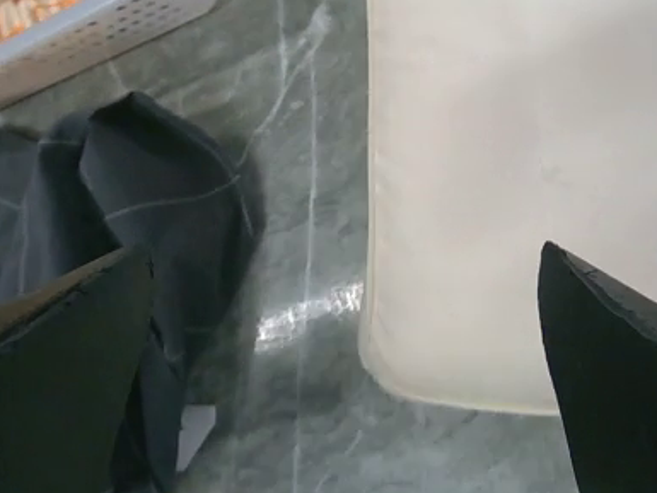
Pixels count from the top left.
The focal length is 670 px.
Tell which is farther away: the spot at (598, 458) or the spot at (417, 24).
The spot at (417, 24).
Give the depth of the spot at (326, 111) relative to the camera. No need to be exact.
40 cm.
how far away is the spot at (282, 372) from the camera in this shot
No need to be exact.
40 cm.
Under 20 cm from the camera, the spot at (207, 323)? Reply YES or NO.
NO.
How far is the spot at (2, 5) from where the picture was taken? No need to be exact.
40 cm.
